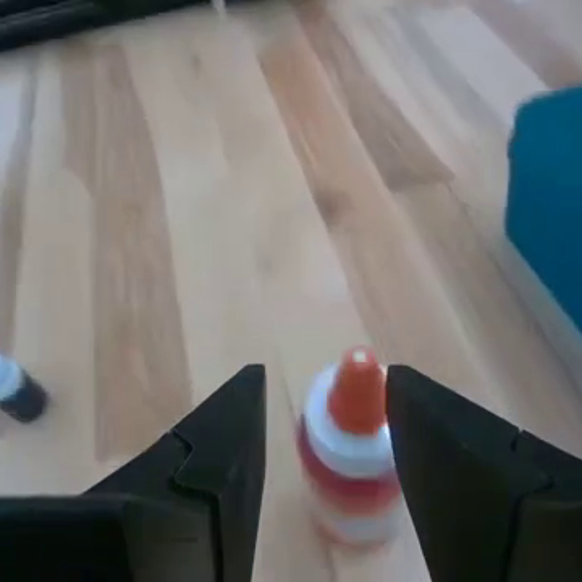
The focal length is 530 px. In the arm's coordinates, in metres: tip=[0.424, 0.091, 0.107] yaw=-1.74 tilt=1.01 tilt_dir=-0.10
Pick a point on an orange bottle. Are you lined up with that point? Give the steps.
Orange bottle: pixel (343, 445)
Spot straight below the gripper: (328, 413)
Offset right in the image ≈ 0.003 m
Offset up in the image ≈ -0.005 m
Image right, in the arm's axes = (cos(yaw), sin(yaw)) = (cos(-1.74), sin(-1.74)) = (-0.168, -0.986)
Image up, in the arm's axes = (-sin(yaw), cos(yaw)) = (0.986, -0.168)
Move = offset right · image right + offset up · image up = 0.003 · (-0.168, -0.986) + (-0.005) · (0.986, -0.168) = (-0.005, -0.002) m
Target = tip + move = (0.424, 0.091) + (-0.005, -0.002) = (0.419, 0.089) m
Length of the move = √((-0.005)² + (-0.002)²) = 0.005 m
Lined up (within 0.02 m)? 0.005 < 0.02, so yes
